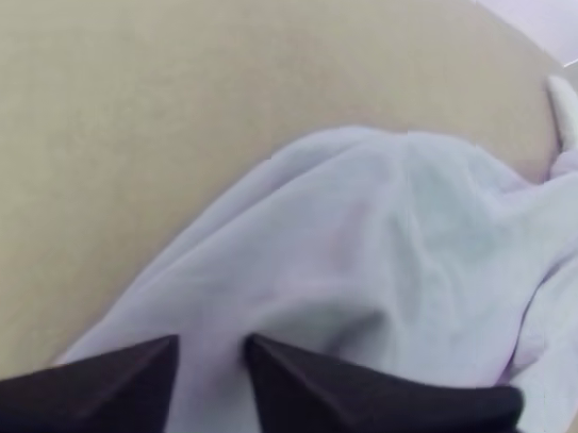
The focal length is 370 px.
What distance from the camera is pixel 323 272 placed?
131mm

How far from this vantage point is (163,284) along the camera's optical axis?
0.396ft

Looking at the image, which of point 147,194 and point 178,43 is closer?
point 147,194

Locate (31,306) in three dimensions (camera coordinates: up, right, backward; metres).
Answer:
(-0.033, -0.094, -0.108)

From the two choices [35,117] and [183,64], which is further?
[183,64]

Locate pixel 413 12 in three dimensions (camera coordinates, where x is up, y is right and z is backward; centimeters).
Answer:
(17.8, 11.8, -27.5)

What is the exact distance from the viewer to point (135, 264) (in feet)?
0.43

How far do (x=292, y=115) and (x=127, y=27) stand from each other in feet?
0.31

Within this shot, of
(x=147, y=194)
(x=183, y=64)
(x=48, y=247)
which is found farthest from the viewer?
(x=183, y=64)

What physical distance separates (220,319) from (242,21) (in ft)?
0.52

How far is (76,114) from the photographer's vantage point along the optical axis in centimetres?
13.3

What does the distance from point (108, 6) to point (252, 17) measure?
8.0 centimetres

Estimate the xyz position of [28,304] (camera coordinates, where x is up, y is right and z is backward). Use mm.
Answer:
(-32, -95, -108)

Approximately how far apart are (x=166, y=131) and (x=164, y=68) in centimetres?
3.5

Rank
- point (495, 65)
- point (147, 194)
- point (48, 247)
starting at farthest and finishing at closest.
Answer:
point (495, 65)
point (147, 194)
point (48, 247)

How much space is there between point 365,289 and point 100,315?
10.0 centimetres

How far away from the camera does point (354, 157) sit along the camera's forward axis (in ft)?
0.49

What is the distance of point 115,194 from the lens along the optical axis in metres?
0.13

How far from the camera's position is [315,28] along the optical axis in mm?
209

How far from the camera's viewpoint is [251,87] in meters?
0.17

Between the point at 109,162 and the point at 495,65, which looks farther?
the point at 495,65

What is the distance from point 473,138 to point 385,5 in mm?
123

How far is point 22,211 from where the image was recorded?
115 mm
